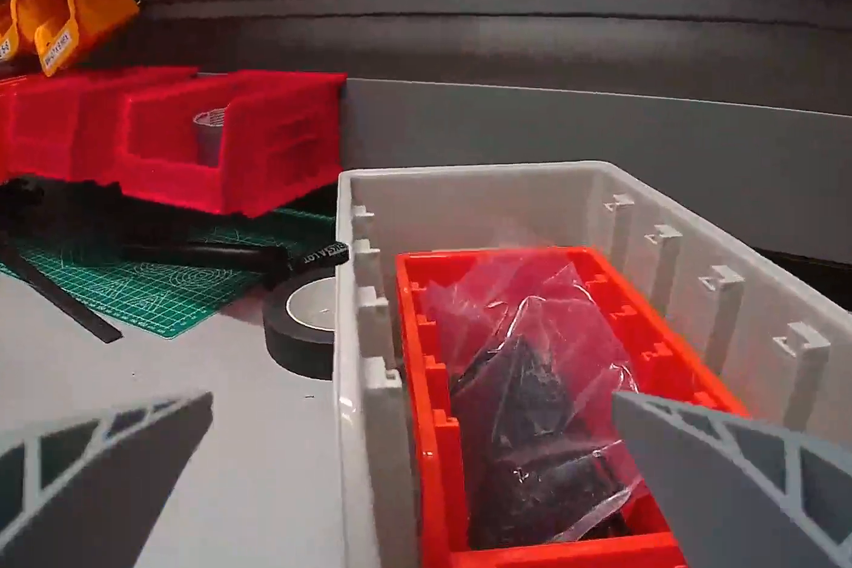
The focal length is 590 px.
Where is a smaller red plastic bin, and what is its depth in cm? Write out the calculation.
Position in the image: (278, 155)
Endpoints: (118, 137), (339, 147)
Span in pixels = √((339 − 118)² + (147 − 137)²) = 221 px
Real span ≈ 15.2 cm
Depth = focal length × real span / span in pixels = 590 × 15.2 / 221 = 40.6 cm
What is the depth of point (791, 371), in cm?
16.6
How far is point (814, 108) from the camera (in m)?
0.336
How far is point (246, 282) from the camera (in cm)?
47.3
